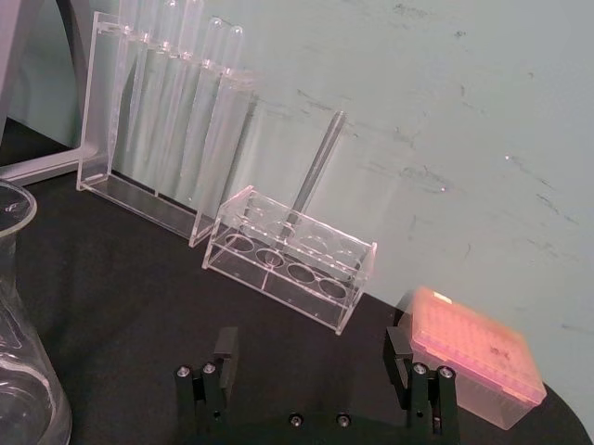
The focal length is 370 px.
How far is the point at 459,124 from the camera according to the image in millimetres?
345

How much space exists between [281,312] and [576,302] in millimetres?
303

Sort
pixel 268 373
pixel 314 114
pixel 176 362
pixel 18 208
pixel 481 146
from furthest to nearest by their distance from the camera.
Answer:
pixel 314 114 → pixel 481 146 → pixel 268 373 → pixel 176 362 → pixel 18 208

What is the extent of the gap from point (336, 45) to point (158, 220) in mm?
261

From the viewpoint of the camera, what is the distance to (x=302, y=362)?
0.309 meters

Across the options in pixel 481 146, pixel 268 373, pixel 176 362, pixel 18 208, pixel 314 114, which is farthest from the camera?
pixel 314 114

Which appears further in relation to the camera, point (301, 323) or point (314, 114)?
point (314, 114)

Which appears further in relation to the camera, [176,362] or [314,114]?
[314,114]

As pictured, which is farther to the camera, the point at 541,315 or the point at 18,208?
the point at 541,315

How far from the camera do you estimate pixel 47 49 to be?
445mm

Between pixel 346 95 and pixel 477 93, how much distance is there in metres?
0.120

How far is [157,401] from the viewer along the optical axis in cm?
23.7

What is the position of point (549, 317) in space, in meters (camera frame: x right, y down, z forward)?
(0.272, 0.101, 0.385)

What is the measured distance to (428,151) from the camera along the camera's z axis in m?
0.361

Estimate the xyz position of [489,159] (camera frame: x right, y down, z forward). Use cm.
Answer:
(18.7, -6.0, 34.8)

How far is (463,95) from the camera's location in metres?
0.335

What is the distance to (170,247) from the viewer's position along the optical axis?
37.8 cm

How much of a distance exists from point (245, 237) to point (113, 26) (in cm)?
24.1

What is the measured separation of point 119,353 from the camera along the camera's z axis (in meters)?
0.257

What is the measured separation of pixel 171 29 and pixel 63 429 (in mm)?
326

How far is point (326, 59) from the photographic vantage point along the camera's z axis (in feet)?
1.176

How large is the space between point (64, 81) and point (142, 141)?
12.8cm

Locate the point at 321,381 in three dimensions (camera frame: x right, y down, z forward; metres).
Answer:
(0.022, 0.131, 0.300)
